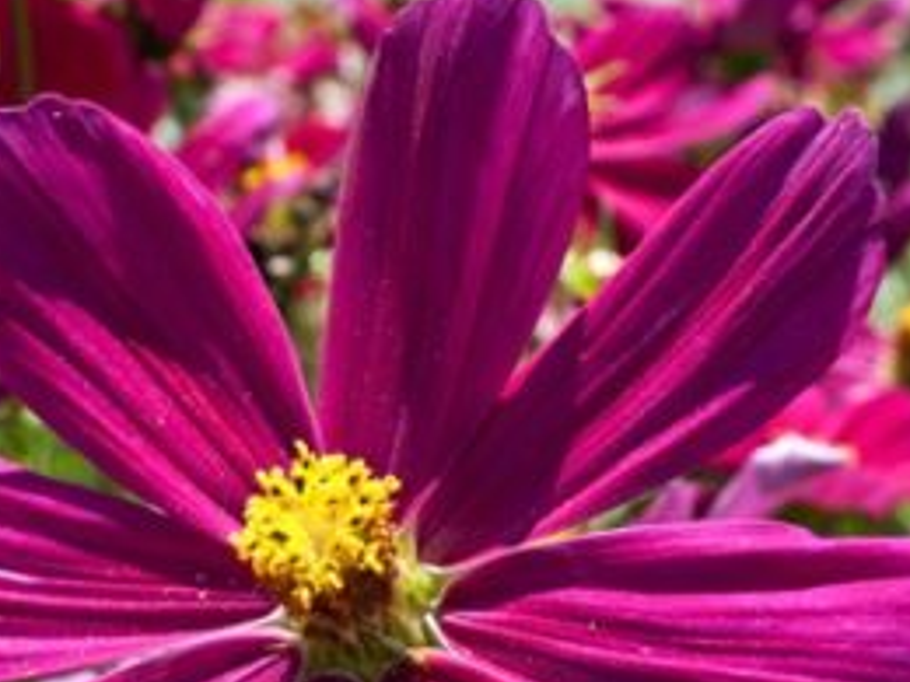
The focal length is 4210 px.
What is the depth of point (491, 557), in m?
0.26
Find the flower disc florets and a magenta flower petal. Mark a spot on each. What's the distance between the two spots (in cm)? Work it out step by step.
Flower disc florets: at (337, 561), depth ~ 25.1 cm
Magenta flower petal: at (778, 662), depth ~ 23.8 cm
Gap across the image ~ 2.6 cm
Depth gap = 25.1 - 23.8 = 1.3 cm
Total distance = sqrt(gap across the image**2 + depth gap**2) = sqrt(2.6**2 + 1.3**2) = 2.9 cm
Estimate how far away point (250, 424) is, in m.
0.26
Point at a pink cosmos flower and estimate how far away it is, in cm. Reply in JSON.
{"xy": [376, 634], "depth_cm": 25.7}
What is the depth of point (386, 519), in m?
0.26
